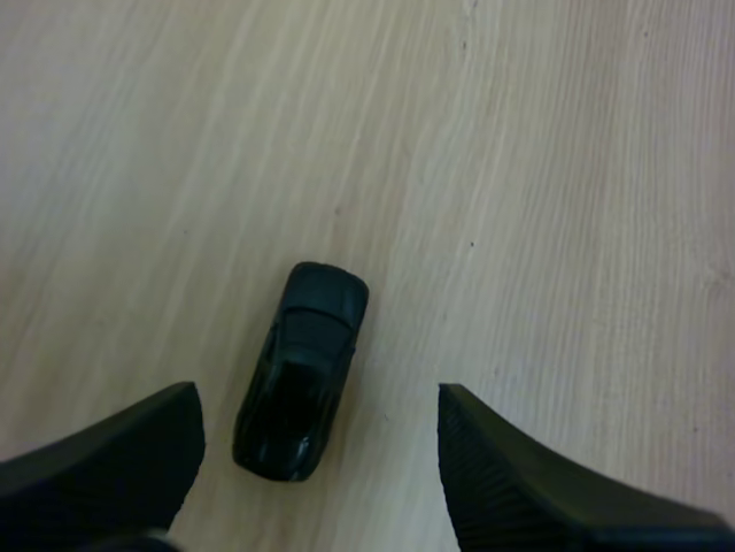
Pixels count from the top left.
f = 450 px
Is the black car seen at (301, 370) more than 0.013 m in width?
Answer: yep
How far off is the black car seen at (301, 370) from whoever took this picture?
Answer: 13.0 cm
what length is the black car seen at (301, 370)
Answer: 6.6 cm
